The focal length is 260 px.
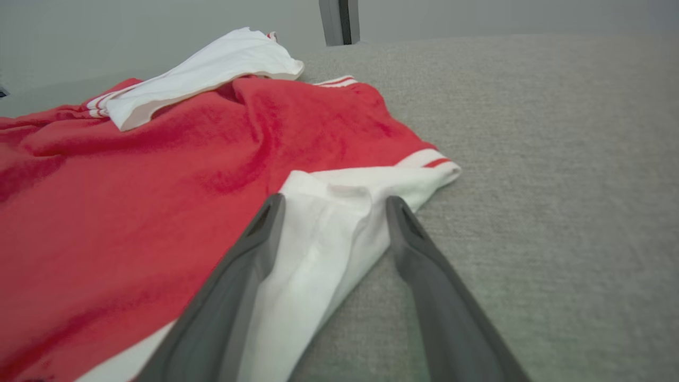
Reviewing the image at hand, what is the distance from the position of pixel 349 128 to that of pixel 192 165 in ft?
0.280

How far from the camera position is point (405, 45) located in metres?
0.235

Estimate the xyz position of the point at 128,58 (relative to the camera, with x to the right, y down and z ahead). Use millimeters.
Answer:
(-492, -302, 597)

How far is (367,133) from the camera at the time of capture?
0.133 meters

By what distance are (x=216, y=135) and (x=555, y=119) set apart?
185 millimetres

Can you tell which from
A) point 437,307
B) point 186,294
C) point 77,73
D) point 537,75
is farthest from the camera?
point 77,73

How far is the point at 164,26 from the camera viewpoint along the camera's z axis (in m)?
0.534

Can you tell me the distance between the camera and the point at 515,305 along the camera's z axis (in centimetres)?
8.2

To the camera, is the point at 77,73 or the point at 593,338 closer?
the point at 593,338

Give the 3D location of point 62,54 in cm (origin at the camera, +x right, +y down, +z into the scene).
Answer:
(-67.7, -32.4, 60.5)

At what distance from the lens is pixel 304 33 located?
521 millimetres

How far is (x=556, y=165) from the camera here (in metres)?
0.115

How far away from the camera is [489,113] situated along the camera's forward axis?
0.476ft

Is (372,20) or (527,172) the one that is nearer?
(527,172)

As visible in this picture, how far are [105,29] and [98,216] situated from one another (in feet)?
2.233

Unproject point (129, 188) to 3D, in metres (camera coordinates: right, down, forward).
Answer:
(-0.110, 0.001, 0.135)

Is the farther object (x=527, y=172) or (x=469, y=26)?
(x=469, y=26)

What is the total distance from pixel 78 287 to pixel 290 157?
99mm

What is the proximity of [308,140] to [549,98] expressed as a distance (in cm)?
14.1

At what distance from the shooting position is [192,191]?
125 millimetres

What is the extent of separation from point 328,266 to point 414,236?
3.1cm

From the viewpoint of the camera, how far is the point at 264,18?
50.7 centimetres

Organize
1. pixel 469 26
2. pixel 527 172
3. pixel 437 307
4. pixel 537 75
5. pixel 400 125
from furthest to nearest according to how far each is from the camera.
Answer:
pixel 469 26
pixel 537 75
pixel 400 125
pixel 527 172
pixel 437 307
